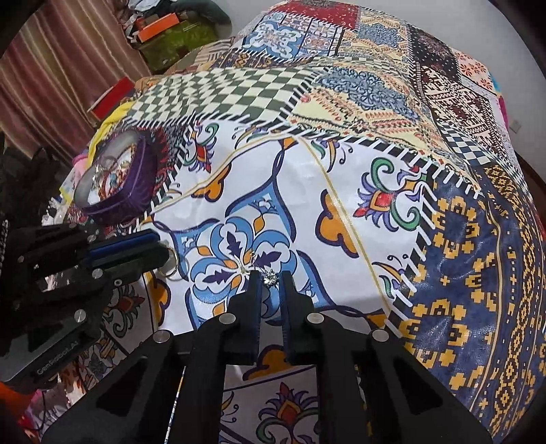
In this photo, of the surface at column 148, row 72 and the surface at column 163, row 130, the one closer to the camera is the surface at column 163, row 130.
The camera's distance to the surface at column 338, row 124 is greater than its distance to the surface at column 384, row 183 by 2.3 centimeters.
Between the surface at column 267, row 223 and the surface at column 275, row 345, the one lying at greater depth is the surface at column 267, row 223.
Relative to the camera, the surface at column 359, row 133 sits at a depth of 12.6 centimeters.
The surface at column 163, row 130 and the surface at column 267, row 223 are 16.7 centimeters apart.
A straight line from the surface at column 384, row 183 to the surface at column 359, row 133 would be 4.1 centimeters long.
